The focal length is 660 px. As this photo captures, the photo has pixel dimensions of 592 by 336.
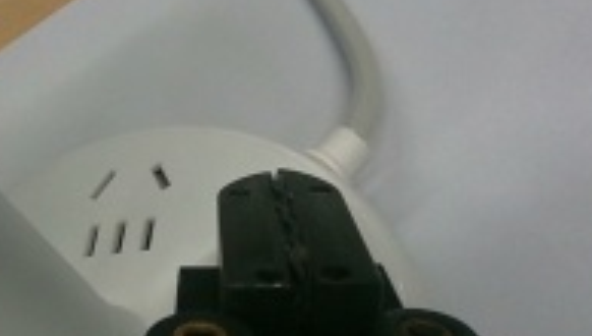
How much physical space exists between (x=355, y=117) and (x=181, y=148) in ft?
0.17

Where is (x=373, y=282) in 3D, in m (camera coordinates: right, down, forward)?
(0.009, 0.013, 0.076)

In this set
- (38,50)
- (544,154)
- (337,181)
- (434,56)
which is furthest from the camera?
(38,50)

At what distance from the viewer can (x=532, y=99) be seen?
16.6 centimetres

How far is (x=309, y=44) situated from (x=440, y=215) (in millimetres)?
71

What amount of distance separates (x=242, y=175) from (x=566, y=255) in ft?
0.22

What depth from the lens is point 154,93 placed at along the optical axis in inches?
8.05

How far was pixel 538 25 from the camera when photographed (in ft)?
0.59

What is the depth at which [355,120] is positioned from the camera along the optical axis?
173mm

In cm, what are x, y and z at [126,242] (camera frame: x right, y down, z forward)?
(-3.4, 1.5, 13.1)

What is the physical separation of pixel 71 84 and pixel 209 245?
130 mm

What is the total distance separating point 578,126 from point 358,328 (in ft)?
0.34

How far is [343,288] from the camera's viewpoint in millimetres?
75

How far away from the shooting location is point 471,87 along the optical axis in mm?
173

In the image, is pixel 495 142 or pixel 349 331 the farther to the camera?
pixel 495 142

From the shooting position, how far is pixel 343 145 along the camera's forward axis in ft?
0.47

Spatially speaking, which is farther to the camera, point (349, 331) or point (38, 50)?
point (38, 50)

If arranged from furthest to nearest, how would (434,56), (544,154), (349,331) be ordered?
(434,56) → (544,154) → (349,331)

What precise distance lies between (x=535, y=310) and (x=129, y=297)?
7.9cm

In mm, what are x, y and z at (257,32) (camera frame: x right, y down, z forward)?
(-12, -42, 208)

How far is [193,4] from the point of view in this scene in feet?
0.74

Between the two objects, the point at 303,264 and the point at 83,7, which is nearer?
the point at 303,264

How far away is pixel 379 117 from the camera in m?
0.17
